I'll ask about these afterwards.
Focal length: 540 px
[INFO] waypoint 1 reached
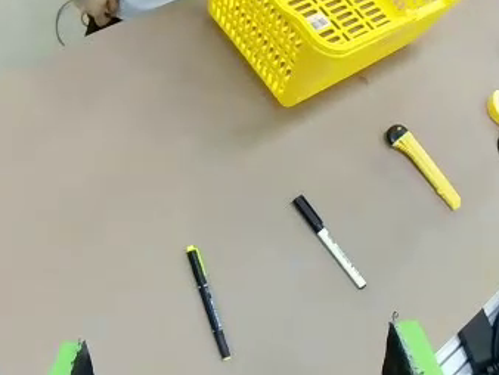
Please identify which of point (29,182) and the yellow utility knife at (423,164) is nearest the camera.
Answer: Pretty sure it's point (29,182).
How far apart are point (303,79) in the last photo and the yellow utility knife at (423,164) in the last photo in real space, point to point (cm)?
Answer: My estimate is 22.5 centimeters.
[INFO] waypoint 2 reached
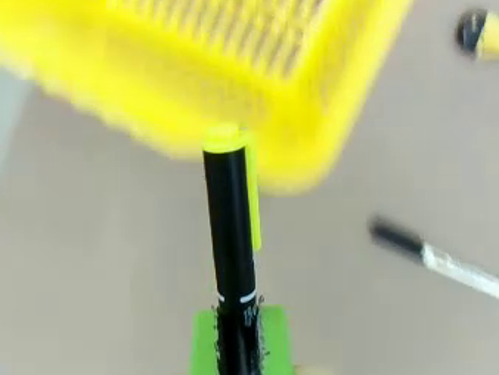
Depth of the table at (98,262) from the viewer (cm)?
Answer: I'd say 48.6 centimeters.
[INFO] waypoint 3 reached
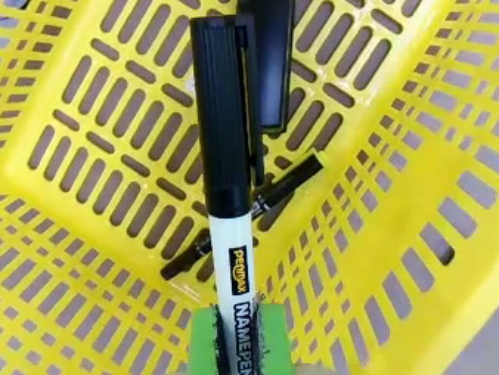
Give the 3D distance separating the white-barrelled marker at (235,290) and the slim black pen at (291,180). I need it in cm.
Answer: Around 18.5 centimeters.
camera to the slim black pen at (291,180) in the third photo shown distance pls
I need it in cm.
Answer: 31.7 centimeters from the camera.
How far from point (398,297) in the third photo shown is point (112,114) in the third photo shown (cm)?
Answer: approx 21.5 centimeters
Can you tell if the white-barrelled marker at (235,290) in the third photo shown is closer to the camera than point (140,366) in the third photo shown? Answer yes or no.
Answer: yes
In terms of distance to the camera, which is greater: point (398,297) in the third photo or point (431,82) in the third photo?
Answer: Point (431,82) in the third photo is deeper.
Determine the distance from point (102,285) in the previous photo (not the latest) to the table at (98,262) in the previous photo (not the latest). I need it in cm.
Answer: Roughly 2.4 centimeters in a straight line.
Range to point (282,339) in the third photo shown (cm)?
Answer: Roughly 13.3 centimeters from the viewpoint.
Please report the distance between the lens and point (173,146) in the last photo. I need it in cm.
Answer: Maybe 33.0 centimeters.
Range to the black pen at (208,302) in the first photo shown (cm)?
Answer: 58.2 centimeters.
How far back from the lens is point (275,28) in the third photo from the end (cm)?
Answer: Estimated at 58.0 centimeters.
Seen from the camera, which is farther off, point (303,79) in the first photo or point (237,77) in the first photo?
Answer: Point (237,77) in the first photo is the farther one.
